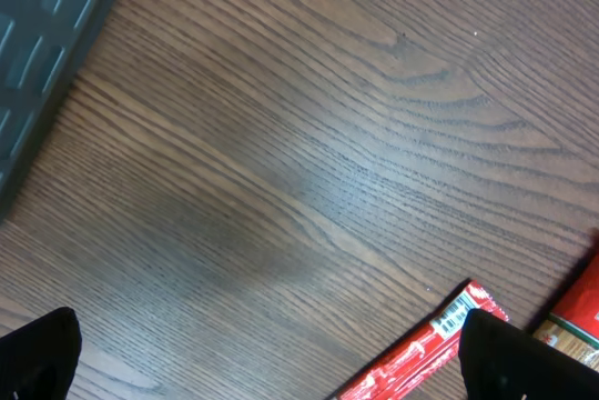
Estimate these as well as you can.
Along the gripper's forward direction, how far do the fingertips have left to the red packet located at (427,349)?
A: 23.8 centimetres B: 15.6 centimetres C: 10.3 centimetres D: 36.1 centimetres
C
Quick one: in the hand's frame, is the red packet located at (427,349) up or down from the tool line, and how far?
A: up by 12.4 centimetres B: down by 12.4 centimetres
B
By how much, and which way, is the red packet located at (427,349) off to the side of the gripper?
A: right by 11.1 centimetres B: left by 11.1 centimetres
A
